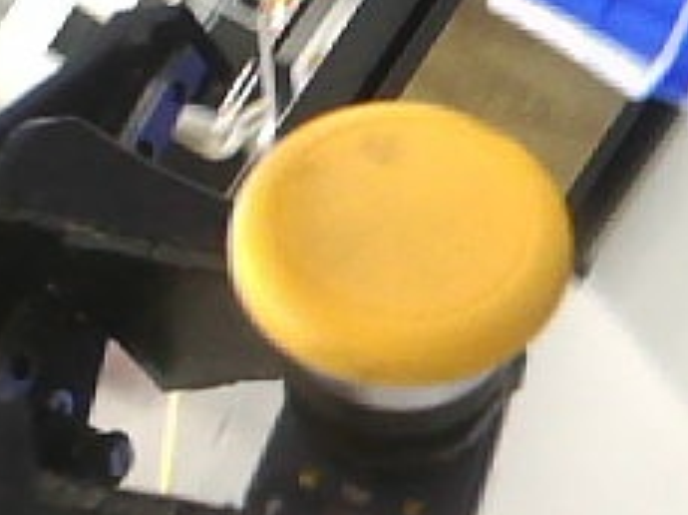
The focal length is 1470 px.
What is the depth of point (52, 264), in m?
0.24
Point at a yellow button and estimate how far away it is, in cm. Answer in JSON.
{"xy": [402, 238], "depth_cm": 16.2}
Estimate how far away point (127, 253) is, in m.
0.22
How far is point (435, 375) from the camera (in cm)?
15.5
